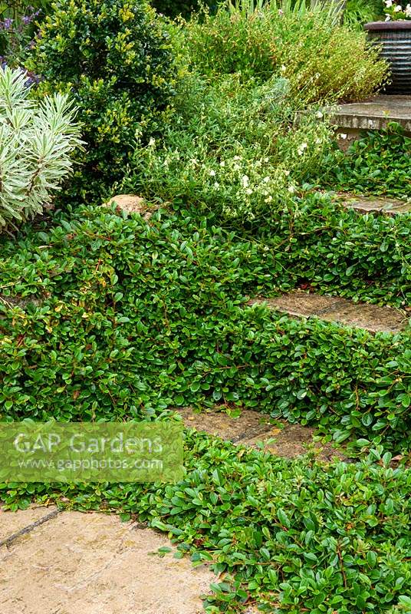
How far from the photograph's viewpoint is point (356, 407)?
3402 millimetres

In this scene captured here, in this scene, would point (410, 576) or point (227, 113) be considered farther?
point (227, 113)

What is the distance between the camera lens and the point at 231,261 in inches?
164

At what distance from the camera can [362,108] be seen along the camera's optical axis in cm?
570

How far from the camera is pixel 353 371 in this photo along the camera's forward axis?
11.4 ft

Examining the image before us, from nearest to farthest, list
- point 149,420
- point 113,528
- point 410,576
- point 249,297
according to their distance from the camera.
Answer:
point 410,576 < point 113,528 < point 149,420 < point 249,297

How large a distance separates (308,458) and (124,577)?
2.92 feet

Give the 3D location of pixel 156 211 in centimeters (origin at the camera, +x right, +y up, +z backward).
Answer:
(-28, 55, -439)

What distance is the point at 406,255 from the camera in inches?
157

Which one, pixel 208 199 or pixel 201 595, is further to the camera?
pixel 208 199

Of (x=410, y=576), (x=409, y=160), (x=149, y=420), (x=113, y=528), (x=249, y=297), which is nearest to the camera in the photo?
(x=410, y=576)

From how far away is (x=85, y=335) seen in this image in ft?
12.1

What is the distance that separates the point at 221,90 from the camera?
5.46m

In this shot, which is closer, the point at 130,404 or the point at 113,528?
the point at 113,528

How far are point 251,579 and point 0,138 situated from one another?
96.9 inches

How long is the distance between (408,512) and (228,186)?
233 cm

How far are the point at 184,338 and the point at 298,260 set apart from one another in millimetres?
859

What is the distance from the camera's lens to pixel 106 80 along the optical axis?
15.6ft

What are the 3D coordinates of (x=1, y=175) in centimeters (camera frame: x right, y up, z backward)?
(-101, 65, -376)

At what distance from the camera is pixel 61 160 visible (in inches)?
157

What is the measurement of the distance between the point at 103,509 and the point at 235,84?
11.6 feet

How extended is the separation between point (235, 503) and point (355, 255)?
5.67 feet

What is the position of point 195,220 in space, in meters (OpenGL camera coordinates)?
(-0.06, 0.50, -4.41)
